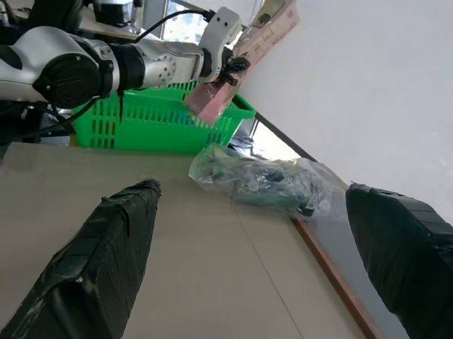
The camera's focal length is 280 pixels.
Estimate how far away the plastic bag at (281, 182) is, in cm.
47.6
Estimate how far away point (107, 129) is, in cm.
51.3
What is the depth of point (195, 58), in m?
0.39
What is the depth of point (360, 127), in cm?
70.5
